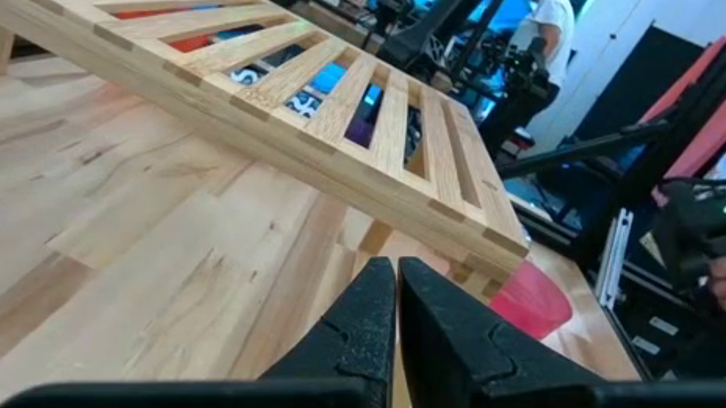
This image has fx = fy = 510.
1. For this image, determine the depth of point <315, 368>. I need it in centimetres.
6.1 centimetres.
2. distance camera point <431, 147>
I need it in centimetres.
25.8 centimetres.
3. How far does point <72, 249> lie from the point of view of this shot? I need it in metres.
0.321 metres.
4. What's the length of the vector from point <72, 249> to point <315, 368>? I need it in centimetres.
31.8 centimetres.
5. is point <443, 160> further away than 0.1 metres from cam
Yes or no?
Yes.
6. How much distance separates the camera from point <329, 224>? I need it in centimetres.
54.9 centimetres.
